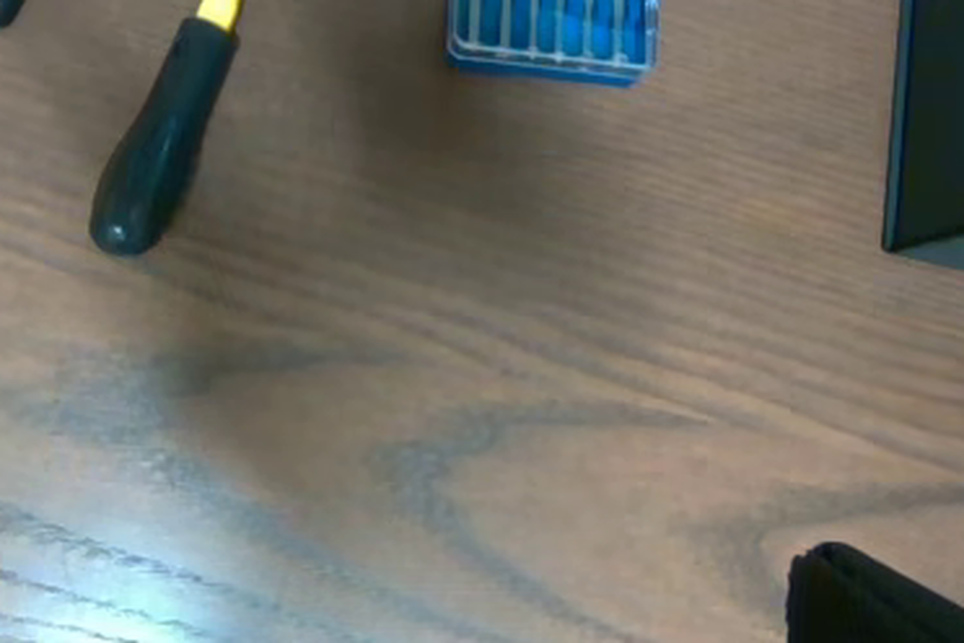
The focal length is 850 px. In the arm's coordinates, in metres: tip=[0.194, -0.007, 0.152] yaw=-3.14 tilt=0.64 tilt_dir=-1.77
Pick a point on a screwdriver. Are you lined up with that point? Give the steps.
Screwdriver: at (154, 159)
Spot straight below the gripper: (295, 489)
Offset right in the image: about -0.046 m
Offset up in the image: about 0.096 m
Image right, in the arm's axes = (cos(yaw), sin(yaw)) = (cos(-3.14), sin(-3.14)) = (-1.000, -0.002)
Image up, in the arm's axes = (-sin(yaw), cos(yaw)) = (0.002, -1.000)
Move = offset right * image right + offset up * image up = -0.046 * (-1.000, -0.002) + 0.096 * (0.002, -1.000) = (0.046, -0.096) m
Target = tip + move = (0.194, -0.007) + (0.046, -0.096) = (0.240, -0.103) m
Distance to move = sqrt(0.046^2 + (-0.096)^2) = 0.106 m
Lined up (within 0.02 m)? 0.106 >= 0.02, so no
